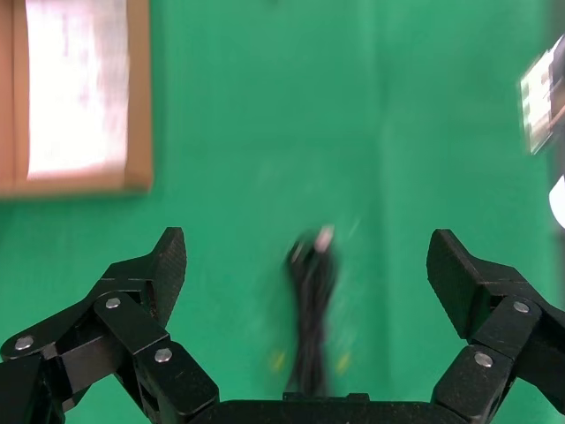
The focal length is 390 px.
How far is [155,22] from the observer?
0.415m

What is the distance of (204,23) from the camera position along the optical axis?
16.06 inches

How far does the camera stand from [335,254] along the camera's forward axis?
37.5 cm

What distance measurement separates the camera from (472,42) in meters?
0.371

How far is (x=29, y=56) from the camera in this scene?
1.405 ft

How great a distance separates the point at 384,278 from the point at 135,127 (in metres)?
0.299

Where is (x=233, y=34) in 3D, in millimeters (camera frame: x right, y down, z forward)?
(-51, -186, 403)

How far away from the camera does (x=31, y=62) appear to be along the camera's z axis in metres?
0.428

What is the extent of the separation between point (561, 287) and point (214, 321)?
1.082 ft

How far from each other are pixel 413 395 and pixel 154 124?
375 millimetres

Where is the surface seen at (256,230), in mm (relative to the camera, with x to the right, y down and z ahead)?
(-26, 19, 387)

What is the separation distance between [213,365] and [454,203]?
0.933 feet

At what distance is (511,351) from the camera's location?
86 millimetres

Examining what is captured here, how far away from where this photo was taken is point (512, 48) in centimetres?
36.6

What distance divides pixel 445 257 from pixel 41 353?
12.8 centimetres

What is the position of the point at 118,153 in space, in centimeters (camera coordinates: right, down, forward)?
(-17.3, -6.2, 40.8)

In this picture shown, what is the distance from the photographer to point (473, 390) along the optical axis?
74mm

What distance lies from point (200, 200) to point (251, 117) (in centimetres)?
10.0
